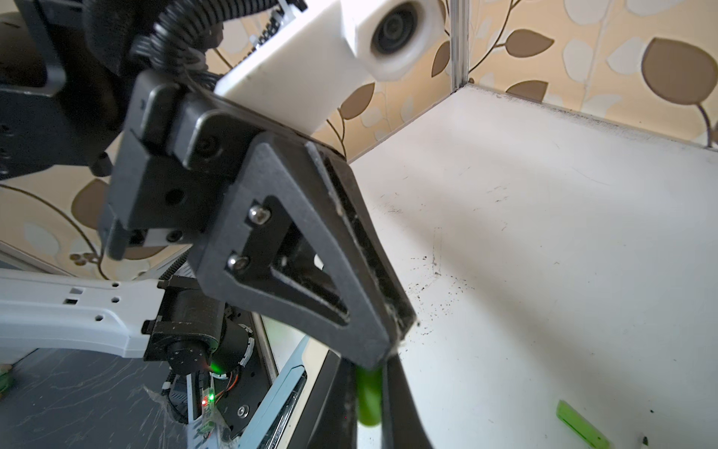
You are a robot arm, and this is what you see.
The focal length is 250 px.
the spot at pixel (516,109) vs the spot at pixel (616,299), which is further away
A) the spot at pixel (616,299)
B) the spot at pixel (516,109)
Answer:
B
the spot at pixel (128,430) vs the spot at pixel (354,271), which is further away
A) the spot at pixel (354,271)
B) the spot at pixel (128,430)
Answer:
B
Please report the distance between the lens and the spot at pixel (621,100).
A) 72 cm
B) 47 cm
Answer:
B
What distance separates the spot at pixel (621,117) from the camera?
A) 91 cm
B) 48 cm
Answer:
B
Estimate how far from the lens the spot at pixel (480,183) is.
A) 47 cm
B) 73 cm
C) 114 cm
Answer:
A
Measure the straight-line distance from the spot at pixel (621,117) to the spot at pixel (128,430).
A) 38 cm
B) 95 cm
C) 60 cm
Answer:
B
